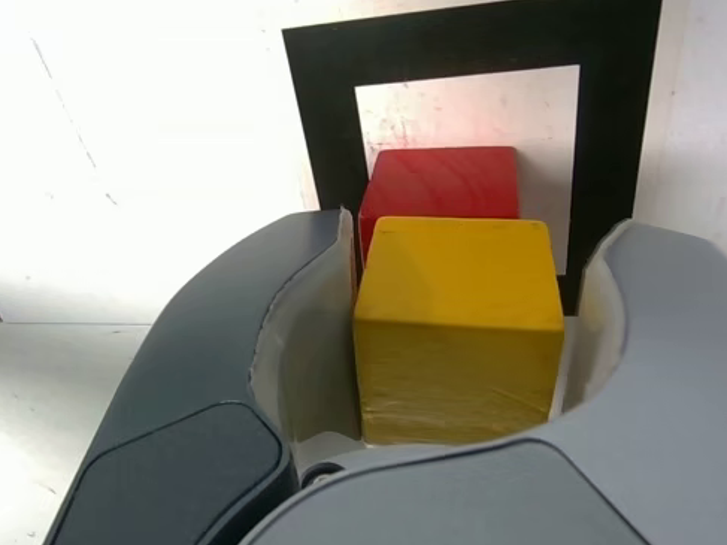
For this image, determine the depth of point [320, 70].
approximately 167 mm
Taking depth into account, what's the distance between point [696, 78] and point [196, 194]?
approximately 154 mm
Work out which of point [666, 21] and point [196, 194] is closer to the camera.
point [666, 21]
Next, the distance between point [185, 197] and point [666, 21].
approximately 153 mm
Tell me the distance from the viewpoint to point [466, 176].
approximately 161 mm
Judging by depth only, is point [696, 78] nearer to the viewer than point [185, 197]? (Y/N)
Y
